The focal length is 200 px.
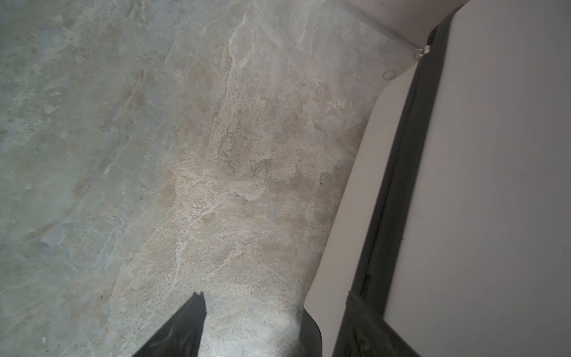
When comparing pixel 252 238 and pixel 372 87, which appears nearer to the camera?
pixel 252 238

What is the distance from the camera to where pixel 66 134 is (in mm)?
192

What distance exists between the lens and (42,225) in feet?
0.579

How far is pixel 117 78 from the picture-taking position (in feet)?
0.693

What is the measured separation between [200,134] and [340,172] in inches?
7.30

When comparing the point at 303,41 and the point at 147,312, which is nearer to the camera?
the point at 147,312

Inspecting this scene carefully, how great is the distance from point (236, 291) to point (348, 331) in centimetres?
15.5

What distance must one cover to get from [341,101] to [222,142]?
0.597ft

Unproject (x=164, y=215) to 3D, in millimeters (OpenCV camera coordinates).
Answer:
(-115, 25, 207)

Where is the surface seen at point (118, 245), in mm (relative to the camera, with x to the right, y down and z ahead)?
(-151, 50, 191)

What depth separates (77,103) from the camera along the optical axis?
0.198 m

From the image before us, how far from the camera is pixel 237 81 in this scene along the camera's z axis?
25.0 cm

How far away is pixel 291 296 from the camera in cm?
23.4

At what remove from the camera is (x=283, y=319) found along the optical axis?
22.8cm

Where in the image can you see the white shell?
[494,155]

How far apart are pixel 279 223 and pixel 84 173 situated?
0.202 meters

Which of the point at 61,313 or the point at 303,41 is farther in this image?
the point at 303,41

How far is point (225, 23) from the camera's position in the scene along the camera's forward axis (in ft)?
0.840
